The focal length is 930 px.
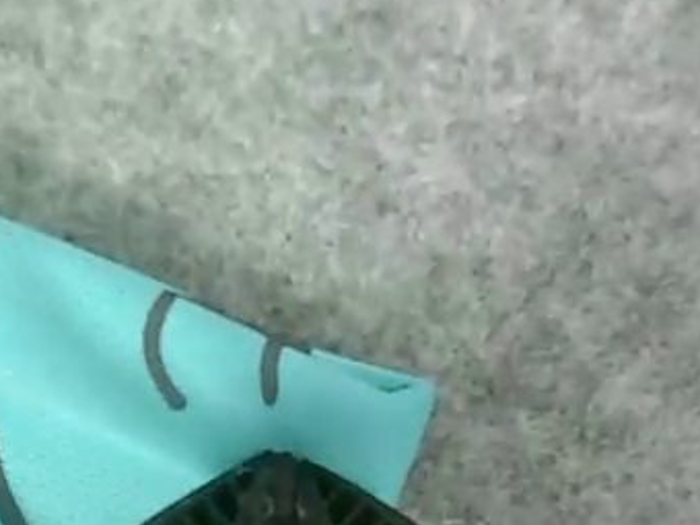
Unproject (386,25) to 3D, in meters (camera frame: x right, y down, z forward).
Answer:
(0.004, -0.029, 0.116)

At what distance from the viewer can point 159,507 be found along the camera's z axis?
117 mm

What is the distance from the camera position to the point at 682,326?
0.401 ft

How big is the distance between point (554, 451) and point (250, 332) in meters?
0.044

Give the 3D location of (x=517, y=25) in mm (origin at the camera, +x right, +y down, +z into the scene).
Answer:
(21, -29, 116)

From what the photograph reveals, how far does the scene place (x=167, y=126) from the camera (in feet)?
0.382

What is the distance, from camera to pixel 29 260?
11.1 cm

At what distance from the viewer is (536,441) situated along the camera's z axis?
124mm

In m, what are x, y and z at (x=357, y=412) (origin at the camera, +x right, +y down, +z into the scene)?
(0.001, 0.019, 0.119)

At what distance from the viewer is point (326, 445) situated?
119 millimetres

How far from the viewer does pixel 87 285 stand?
0.366 feet

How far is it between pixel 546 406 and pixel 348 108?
1.85 inches

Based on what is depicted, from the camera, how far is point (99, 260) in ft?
0.372

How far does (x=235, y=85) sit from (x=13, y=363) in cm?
4.3

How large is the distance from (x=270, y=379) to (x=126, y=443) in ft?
0.065

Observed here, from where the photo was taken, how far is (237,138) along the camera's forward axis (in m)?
0.117

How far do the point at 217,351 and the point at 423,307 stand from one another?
2.7cm

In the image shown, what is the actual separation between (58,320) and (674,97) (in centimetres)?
8.1
